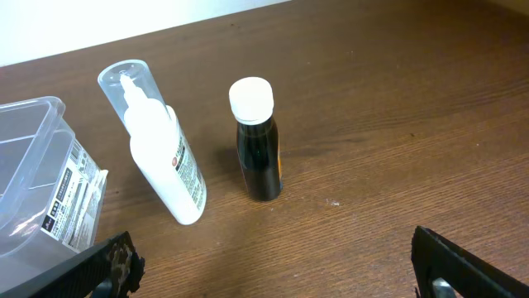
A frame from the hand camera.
If the robot finishes with the white cap at (250, 90) and moves on to the whitish translucent bottle at (160, 150), is its sideways motion in the image to the left or right?
left
If the arm reached for the image centre instead of the whitish translucent bottle at (160, 150), which way would it need to shift to reach the whitish translucent bottle at (160, 150), left or right?
left
Suppose two grippers wait at opposite side edges of the image. Which one, right or left, has the shorter reach to the container at (52, 177)?
left
Would panning the wrist camera slightly left bring the container at (52, 177) nearer the image centre?
yes
